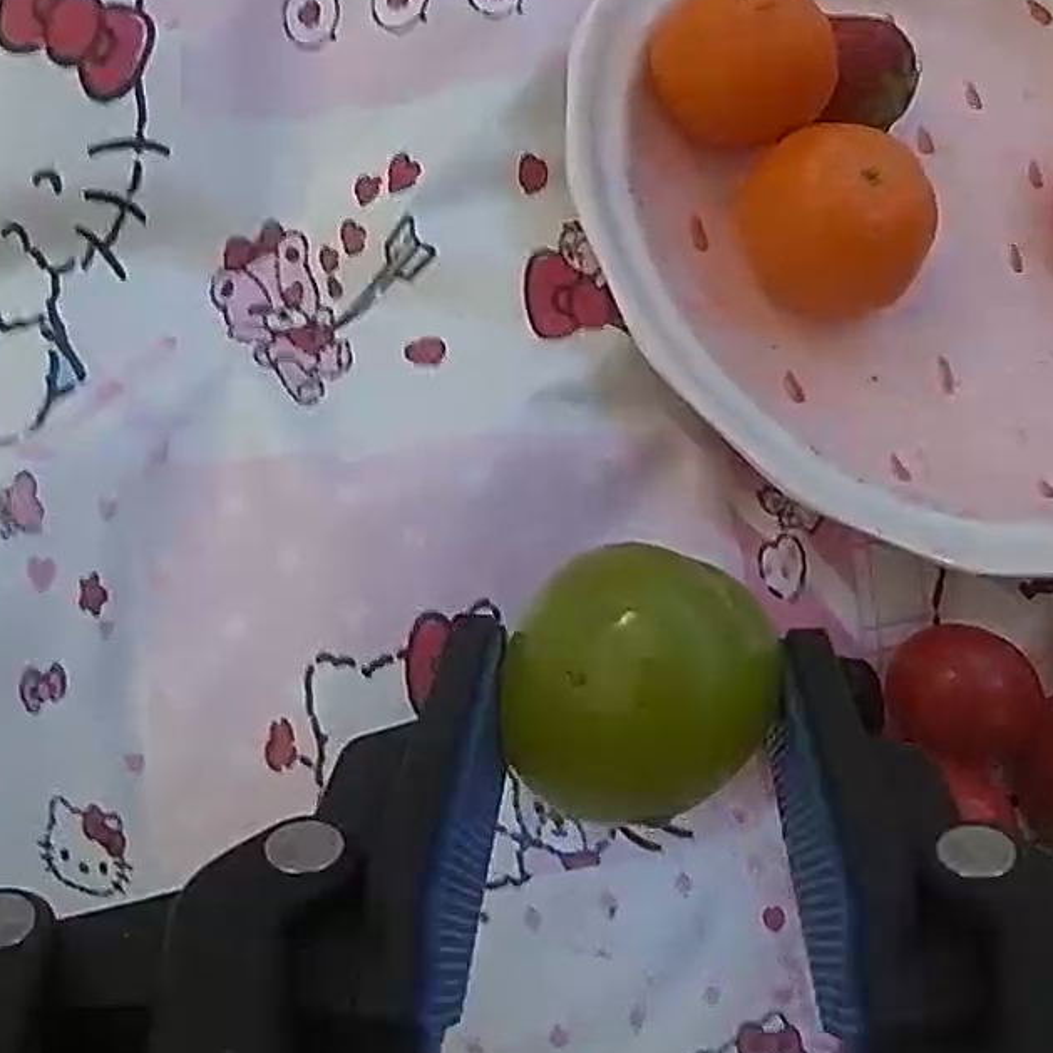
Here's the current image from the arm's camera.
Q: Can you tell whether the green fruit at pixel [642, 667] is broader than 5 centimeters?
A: no
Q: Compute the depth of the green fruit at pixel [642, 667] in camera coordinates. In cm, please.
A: 10.0 centimeters
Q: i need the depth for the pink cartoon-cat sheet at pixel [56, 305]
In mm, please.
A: 194 millimeters
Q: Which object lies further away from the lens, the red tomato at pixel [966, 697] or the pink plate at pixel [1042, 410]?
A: the pink plate
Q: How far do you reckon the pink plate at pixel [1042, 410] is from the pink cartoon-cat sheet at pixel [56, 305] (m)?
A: 0.230 meters
